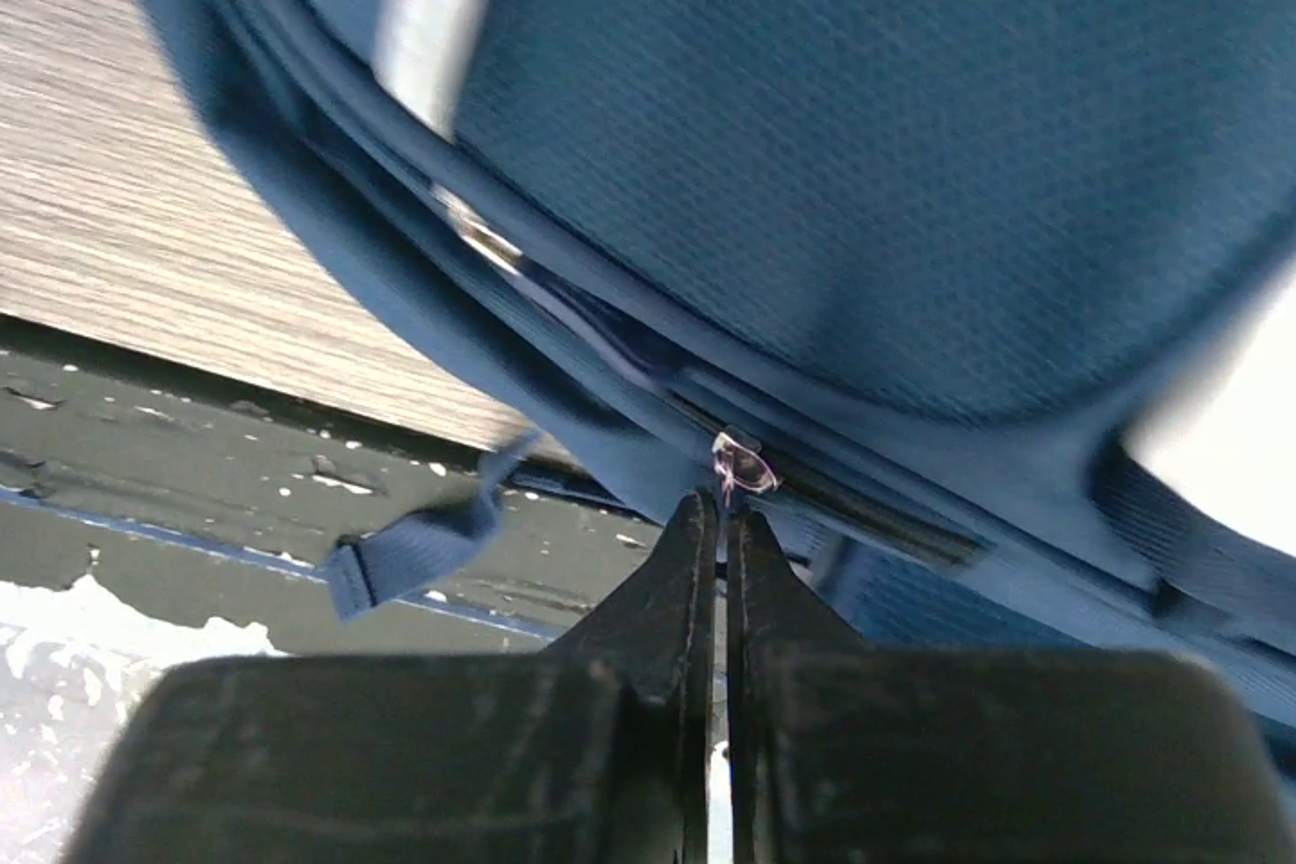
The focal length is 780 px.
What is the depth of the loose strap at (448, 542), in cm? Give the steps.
True size ≈ 2.4 cm
Edges: (427, 505), (462, 566)
Size in the image = √((462 − 427)² + (566 − 505)²) = 70 px
Depth = focal length × true size / size in the image = 780 × 2.4 / 70 = 26.7 cm
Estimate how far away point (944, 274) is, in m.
0.14
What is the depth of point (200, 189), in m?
0.21
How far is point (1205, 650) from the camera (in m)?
0.18
